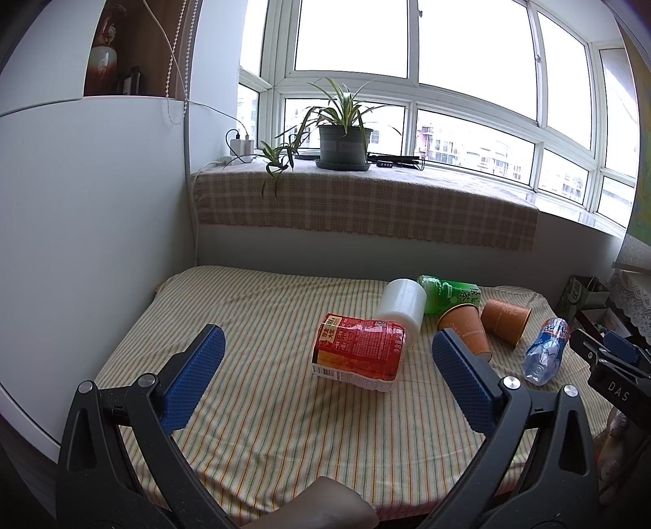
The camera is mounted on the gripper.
**Camera distance of point (447, 130)? Roughly is fine.**
roughly 108 centimeters

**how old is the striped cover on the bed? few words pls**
Can't tell from the photo.

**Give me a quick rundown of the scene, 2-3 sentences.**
Indoor corner with a striped cloth surface below a wide curved window, and a few containers lying on the cloth. The windowsill has a plaid cover with some items on it, and buildings are visible outside. Black gripper jaws with blue pads reach in from the bottom.

**hey which is further back, the white cylinder at (401, 311) or the point at (360, 352)**
the white cylinder

**How far apart are the point at (360, 352) and the potted plant at (344, 140) in real space, point to point? Roughly is fine.**
roughly 50 centimeters

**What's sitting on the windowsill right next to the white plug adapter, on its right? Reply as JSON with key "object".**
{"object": "potted plant"}

